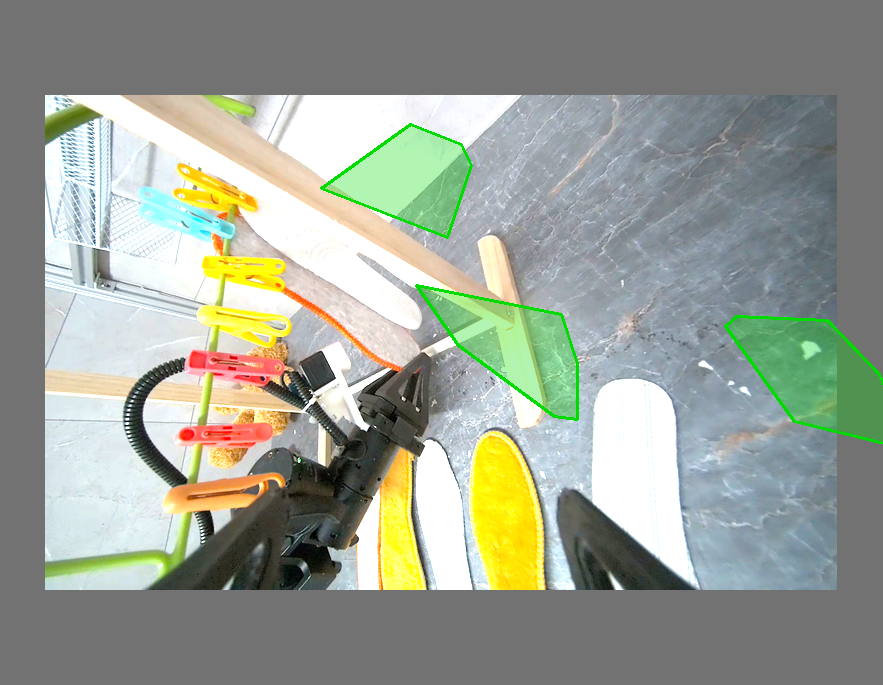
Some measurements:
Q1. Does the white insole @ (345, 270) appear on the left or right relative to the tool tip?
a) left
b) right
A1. a

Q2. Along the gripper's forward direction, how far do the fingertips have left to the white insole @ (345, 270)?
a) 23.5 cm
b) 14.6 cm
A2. a

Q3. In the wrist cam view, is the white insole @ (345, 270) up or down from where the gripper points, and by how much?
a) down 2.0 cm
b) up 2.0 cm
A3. b

